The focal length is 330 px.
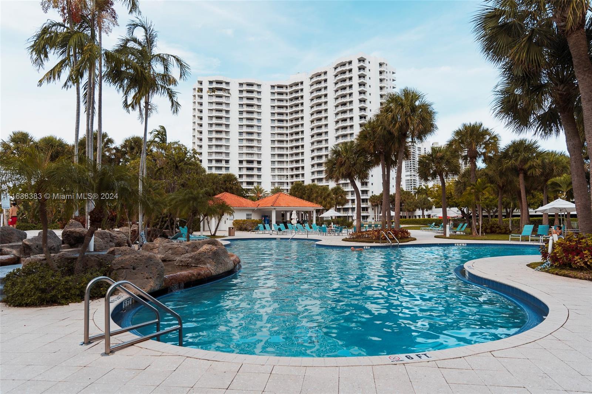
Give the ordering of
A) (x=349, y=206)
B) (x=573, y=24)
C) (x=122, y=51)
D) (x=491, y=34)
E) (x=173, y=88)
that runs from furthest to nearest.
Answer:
(x=349, y=206) → (x=173, y=88) → (x=122, y=51) → (x=491, y=34) → (x=573, y=24)

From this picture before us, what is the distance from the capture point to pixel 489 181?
27312 mm

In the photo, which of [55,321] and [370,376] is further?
[55,321]

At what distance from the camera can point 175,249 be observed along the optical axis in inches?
443

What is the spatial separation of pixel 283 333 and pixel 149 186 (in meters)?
9.73

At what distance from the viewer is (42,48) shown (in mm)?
11727

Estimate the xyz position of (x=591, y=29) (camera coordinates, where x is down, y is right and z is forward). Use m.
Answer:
(-4.75, 8.36, 9.27)

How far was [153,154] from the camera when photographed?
25.2 m

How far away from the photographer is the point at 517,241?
62.3ft

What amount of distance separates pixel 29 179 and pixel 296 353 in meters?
5.61

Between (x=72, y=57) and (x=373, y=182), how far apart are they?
67421 millimetres

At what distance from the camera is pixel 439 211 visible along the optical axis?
48875 millimetres

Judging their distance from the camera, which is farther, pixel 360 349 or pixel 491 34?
pixel 491 34

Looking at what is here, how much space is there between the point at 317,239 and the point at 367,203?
52.3 metres

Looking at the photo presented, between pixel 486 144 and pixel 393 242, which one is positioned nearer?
pixel 393 242

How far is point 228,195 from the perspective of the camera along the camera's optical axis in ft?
120

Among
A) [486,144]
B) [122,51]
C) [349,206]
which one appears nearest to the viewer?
[122,51]

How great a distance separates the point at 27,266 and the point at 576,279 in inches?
468

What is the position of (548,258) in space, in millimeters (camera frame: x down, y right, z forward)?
(1707, 7006, 9078)

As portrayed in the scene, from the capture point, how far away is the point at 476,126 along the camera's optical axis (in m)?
23.9

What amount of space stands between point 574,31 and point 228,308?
36.3 ft

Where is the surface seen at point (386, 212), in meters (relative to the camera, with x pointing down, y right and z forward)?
(1.00, 5.86, 21.30)

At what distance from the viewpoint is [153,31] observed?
632 inches
